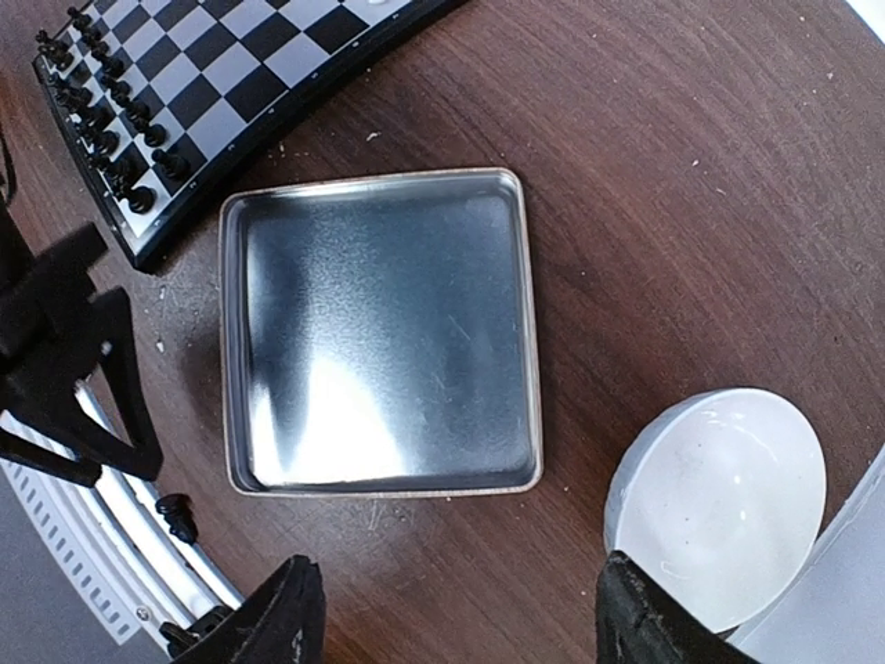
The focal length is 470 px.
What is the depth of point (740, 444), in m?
0.201
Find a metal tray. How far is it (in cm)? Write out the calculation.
Position in the image: (379, 346)
Opposite edges: (369, 179), (387, 494)
Apparent size = sqrt((387 - 369)**2 + (494 - 179)**2) = 316 px
Actual size ~ 17.2 cm
Distance from the camera = focal length * actual size / apparent size = 470 * 17.2 / 316 = 25.6 cm
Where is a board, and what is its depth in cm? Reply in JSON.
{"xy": [226, 72], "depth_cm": 24.5}
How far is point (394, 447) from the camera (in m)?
0.241
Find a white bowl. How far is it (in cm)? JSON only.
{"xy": [716, 494], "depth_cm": 21.1}
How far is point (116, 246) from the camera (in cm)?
25.5
